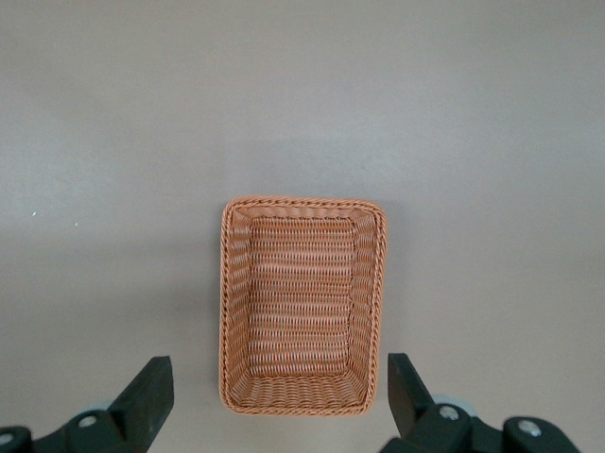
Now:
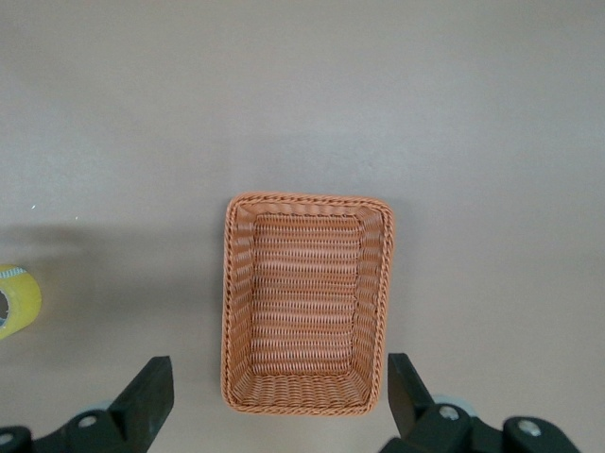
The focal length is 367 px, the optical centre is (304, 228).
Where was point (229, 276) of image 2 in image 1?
[226, 279]
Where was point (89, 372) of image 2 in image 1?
[89, 376]
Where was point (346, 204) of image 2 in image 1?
[339, 206]
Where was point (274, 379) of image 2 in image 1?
[272, 381]
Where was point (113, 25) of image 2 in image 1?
[111, 37]
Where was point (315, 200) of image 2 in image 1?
[309, 203]
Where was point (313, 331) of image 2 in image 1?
[309, 333]
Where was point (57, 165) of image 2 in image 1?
[57, 173]
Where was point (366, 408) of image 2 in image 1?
[362, 407]
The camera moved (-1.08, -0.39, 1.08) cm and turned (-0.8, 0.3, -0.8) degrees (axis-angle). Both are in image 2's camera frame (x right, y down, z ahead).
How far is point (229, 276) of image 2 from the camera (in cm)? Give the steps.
Match in image 1: (226, 279)
Lens distortion: small
Corrected for the turn = (226, 279) rotated by (0.8, -0.3, 0.8) degrees = (223, 273)
Shift in x = 223 - 229 = -6 px, too small to triangulate
Depth ≈ 53.6 cm
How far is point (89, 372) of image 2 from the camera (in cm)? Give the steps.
Match in image 1: (89, 376)
Lens distortion: small
Corrected for the turn = (89, 376) rotated by (0.8, -0.3, 0.8) degrees = (86, 368)
Shift in y = 368 - 372 = -4 px, too small to triangulate
Depth ≈ 61.3 cm
